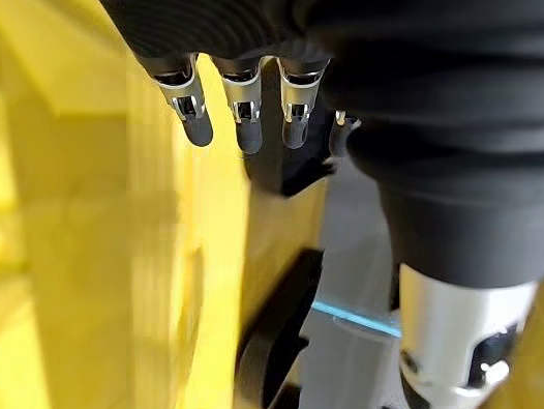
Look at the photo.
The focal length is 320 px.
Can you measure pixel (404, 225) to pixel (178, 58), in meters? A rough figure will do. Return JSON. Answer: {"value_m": 0.08}
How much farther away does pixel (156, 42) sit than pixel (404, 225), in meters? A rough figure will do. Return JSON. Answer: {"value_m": 0.02}
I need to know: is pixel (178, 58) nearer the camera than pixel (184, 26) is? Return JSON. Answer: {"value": false}
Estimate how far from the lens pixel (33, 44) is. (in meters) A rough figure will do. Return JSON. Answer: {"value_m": 0.18}
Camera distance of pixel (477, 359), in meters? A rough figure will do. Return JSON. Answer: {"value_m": 0.07}
